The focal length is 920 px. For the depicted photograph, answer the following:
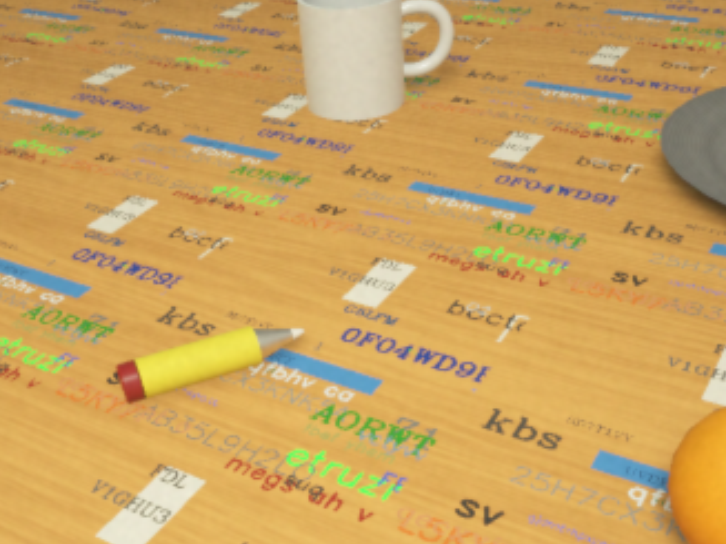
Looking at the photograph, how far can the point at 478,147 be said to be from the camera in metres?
0.608

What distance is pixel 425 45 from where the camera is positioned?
2.557 feet

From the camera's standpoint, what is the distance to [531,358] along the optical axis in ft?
1.368

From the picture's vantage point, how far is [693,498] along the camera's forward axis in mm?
293

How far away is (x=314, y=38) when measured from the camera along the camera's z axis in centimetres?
63.8

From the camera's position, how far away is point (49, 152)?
645 millimetres

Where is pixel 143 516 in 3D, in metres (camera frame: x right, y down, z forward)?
(-0.085, 0.094, 0.348)

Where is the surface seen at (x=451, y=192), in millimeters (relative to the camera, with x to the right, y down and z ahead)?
(53, -47, 558)

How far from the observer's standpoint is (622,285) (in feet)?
1.518

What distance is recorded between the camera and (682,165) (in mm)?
534
